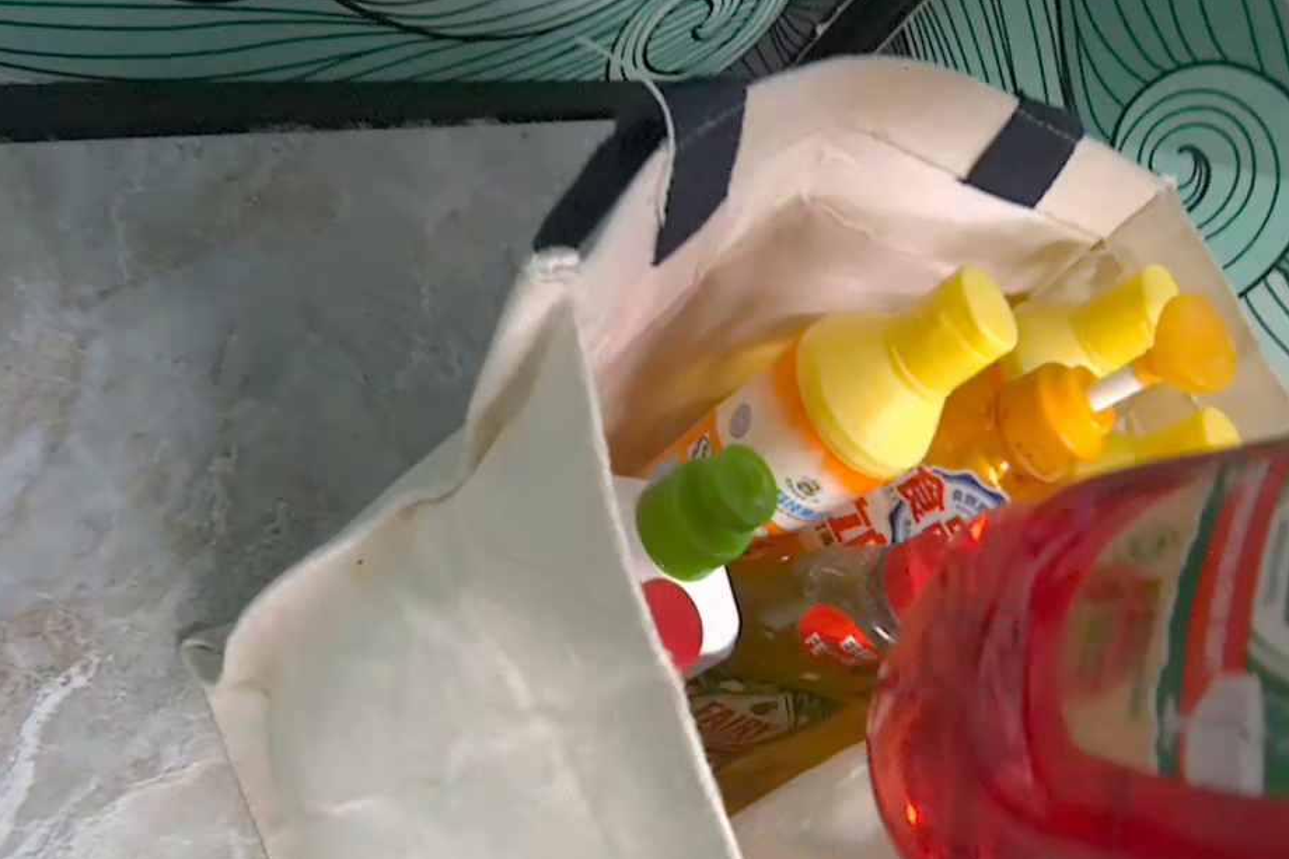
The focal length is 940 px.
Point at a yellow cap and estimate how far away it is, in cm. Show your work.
Pixel: (883, 370)
Edge pixels: (811, 413), (1013, 343)
Span in the image = √((1013 - 811)² + (413 - 343)²) = 214 px
Real span ≈ 6.4 cm
Depth = focal length · real span / span in the image = 940 · 6.4 / 214 = 28.1 cm
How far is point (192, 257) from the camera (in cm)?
40.4
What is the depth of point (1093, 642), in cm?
15.4
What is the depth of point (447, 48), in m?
0.534
